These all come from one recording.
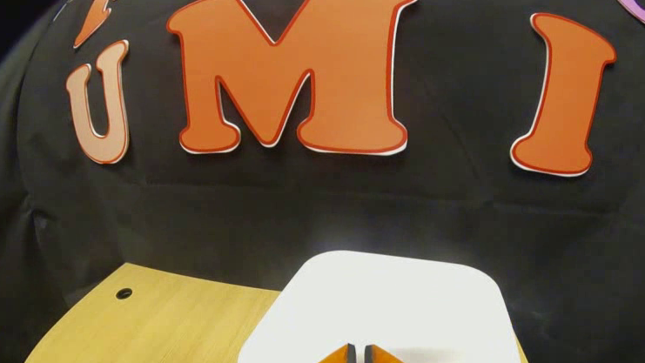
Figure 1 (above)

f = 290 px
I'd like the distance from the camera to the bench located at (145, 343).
The bench located at (145, 343) sits about 0.422 meters away.
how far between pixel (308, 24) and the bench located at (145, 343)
Best guess: 0.731 meters.
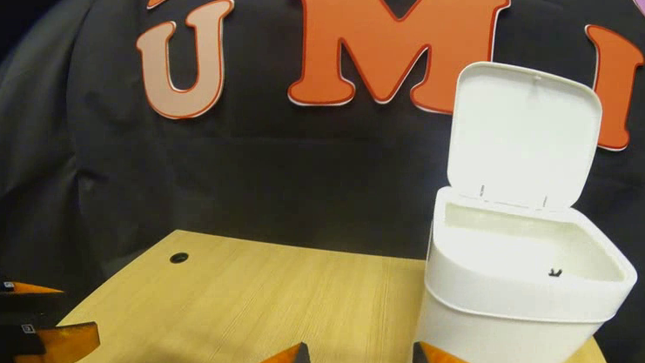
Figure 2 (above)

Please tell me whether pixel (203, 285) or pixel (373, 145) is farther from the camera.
My answer is pixel (203, 285).
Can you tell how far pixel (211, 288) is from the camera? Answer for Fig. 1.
That's 0.628 meters.
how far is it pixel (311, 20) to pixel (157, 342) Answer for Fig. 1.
Around 0.718 meters, point to point.
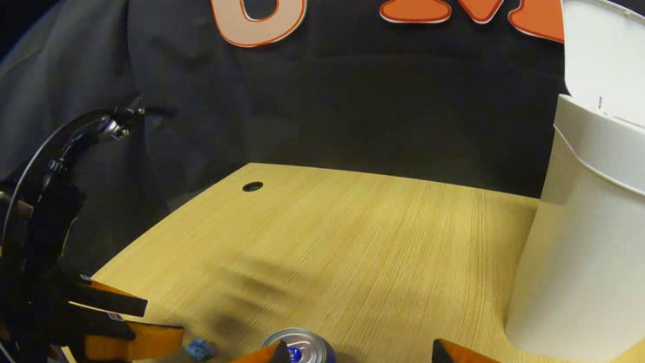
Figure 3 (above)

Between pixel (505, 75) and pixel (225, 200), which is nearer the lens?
pixel (505, 75)
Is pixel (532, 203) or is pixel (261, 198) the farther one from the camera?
Farther: pixel (261, 198)
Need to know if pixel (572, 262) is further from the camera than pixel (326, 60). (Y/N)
N
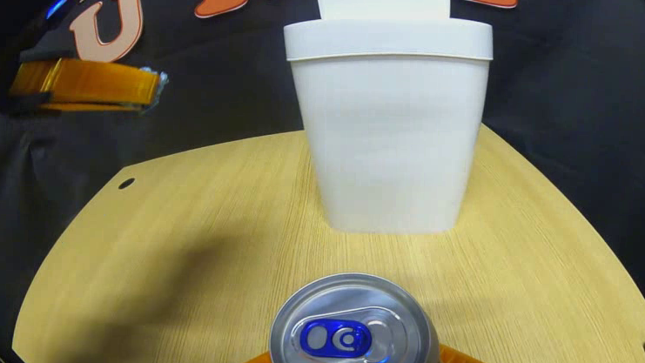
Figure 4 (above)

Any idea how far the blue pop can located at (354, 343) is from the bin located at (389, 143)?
Just about 0.207 meters.
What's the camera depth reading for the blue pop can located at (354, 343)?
Its depth is about 0.093 meters.
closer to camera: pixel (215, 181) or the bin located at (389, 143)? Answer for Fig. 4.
Closer: the bin located at (389, 143)
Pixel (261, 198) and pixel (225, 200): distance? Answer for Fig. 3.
I get 0.107 meters.
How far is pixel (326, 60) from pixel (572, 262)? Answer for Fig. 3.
Straight line: 0.532 meters.
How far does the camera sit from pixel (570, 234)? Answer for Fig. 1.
The depth is 0.334 meters.
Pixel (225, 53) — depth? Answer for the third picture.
Estimated at 0.615 meters.
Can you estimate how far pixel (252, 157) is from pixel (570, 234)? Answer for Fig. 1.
Approximately 0.560 meters.
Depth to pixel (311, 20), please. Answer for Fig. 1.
0.303 meters from the camera.
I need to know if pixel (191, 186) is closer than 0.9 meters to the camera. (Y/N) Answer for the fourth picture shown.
Y
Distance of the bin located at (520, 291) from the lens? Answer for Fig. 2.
The depth is 0.141 meters.
